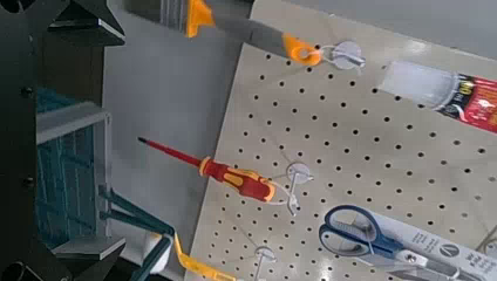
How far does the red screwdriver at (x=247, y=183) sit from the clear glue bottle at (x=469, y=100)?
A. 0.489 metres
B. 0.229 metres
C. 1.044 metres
B. 0.229 metres
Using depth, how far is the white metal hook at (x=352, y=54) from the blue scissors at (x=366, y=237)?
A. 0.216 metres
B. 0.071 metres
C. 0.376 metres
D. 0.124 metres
A. 0.216 metres
